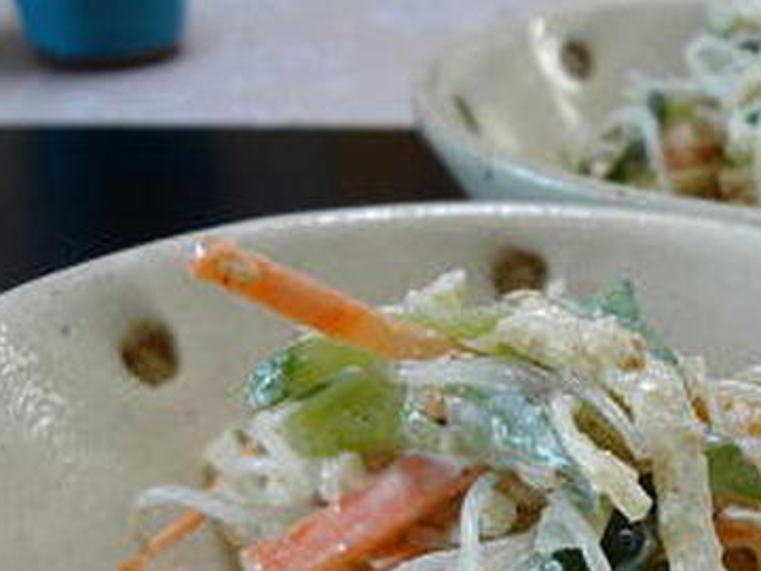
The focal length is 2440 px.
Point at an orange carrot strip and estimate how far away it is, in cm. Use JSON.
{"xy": [311, 301], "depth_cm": 27.3}
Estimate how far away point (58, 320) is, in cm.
29.3
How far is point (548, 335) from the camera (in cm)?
26.9
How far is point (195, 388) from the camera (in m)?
0.306
